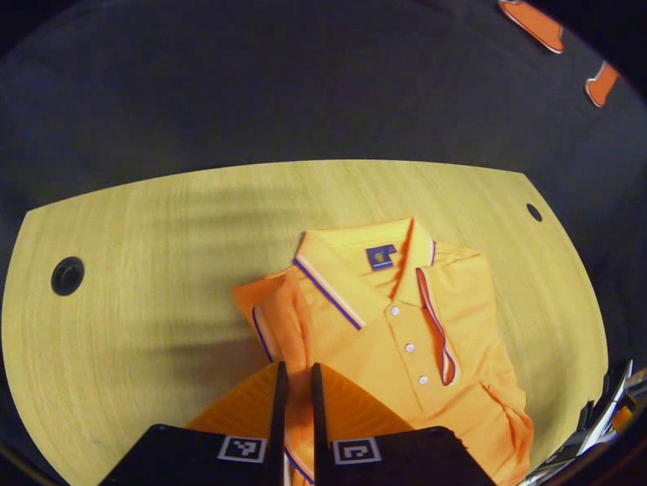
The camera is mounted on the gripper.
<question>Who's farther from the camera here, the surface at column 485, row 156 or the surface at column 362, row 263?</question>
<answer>the surface at column 485, row 156</answer>
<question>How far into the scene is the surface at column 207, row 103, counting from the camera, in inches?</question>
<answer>9.1 in</answer>
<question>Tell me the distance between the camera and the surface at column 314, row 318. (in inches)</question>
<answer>9.5 in</answer>
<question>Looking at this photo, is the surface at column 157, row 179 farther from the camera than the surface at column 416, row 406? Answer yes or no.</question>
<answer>yes</answer>
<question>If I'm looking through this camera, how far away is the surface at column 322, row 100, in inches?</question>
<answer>10.7 in</answer>
